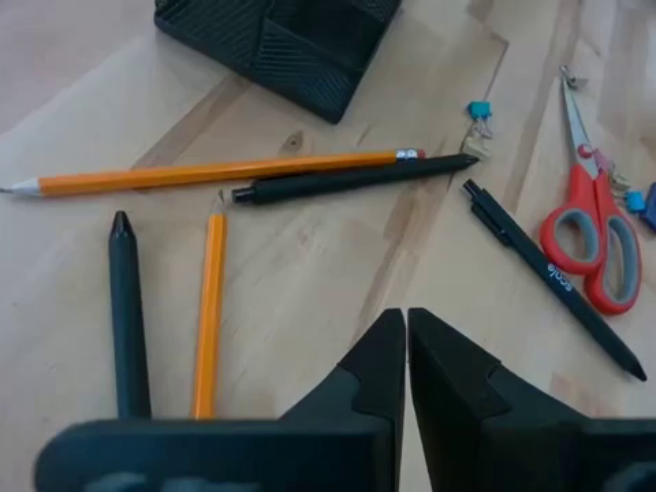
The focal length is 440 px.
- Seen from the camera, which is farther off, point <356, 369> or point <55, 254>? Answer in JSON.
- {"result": "point <55, 254>"}
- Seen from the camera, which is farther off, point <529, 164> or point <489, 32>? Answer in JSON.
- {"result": "point <489, 32>"}
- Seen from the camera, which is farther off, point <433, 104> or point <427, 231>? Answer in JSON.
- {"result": "point <433, 104>"}
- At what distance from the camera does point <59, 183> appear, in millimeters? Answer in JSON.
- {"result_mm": 174}
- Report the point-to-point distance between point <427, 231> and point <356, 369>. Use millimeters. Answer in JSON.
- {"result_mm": 162}
